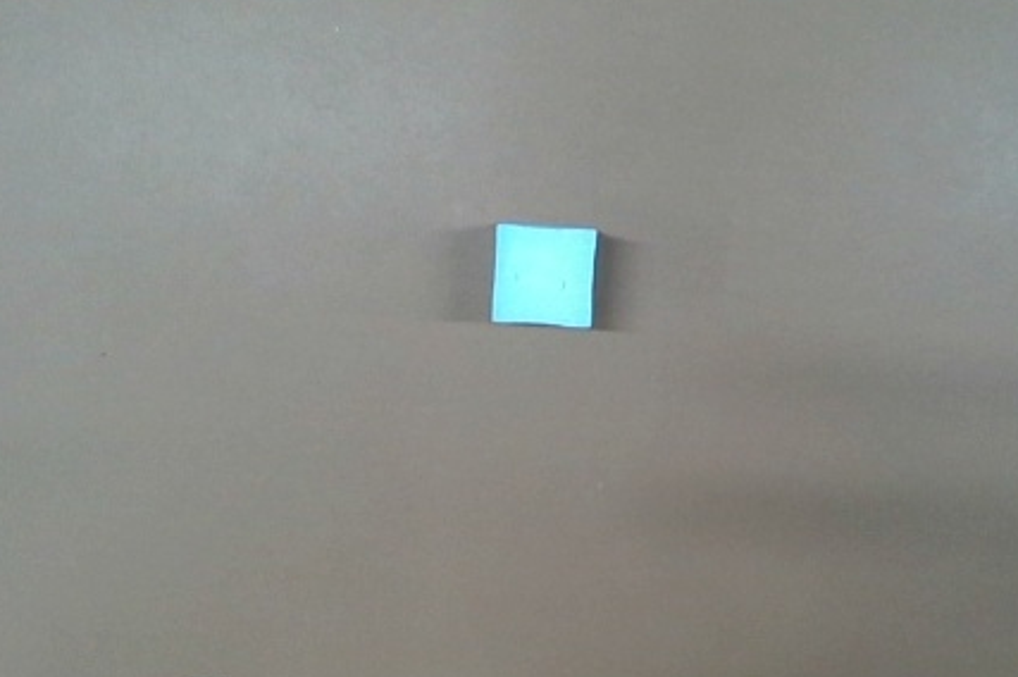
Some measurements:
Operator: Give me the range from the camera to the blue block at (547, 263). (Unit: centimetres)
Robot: Depth: 56.2 centimetres.
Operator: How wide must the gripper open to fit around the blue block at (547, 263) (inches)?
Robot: About 2.3 inches across.
